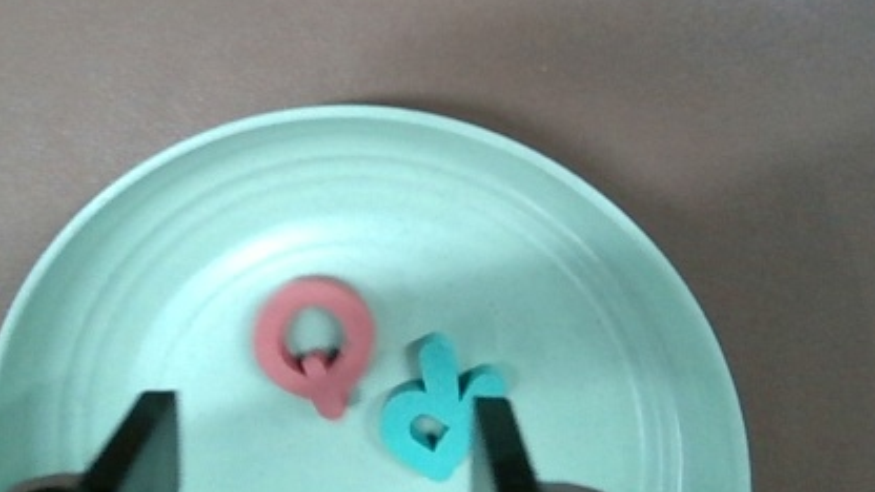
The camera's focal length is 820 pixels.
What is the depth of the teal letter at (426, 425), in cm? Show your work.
True size ≈ 2.9 cm
Opposite edges: (404, 463), (459, 371)
Size in pixels = √((459 - 404)² + (463 - 371)²) = 107 px
Distance from the camera = focal length · true size / size in pixels = 820 · 2.9 / 107 = 22.2 cm
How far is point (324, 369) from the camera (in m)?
0.223
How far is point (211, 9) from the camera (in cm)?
22.9
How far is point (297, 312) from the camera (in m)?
0.226
